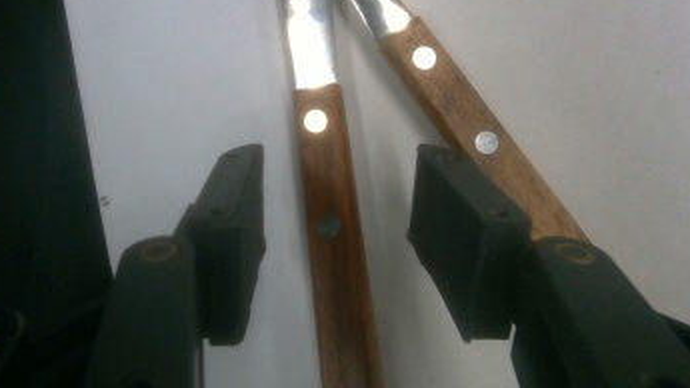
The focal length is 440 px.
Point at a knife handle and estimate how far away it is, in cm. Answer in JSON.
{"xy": [349, 345], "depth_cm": 10.9}
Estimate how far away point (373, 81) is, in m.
0.124
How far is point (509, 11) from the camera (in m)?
0.125
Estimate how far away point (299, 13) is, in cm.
12.2
